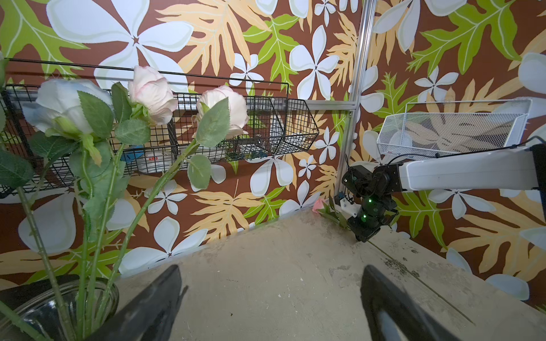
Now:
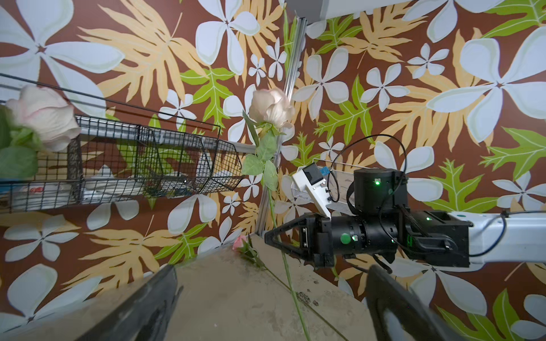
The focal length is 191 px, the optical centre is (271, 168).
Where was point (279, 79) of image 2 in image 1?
[353, 10]
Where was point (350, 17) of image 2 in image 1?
out of view
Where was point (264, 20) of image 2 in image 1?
out of view
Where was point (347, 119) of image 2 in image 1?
[464, 34]
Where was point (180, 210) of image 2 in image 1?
[260, 175]
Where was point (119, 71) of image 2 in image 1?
[192, 45]
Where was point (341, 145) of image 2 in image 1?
[454, 76]
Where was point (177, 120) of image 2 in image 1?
[247, 85]
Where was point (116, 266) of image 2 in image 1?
[216, 221]
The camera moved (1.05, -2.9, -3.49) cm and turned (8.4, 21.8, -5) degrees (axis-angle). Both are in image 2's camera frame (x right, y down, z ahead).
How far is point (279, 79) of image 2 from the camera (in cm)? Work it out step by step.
Same point in image 1: (353, 10)
Lens distortion: small, but non-square pixels can throw off triangulation
Depth ≈ 83.2 cm
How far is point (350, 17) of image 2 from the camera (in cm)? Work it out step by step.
Same point in image 1: out of view, so can't triangulate
Depth ≈ 72.2 cm
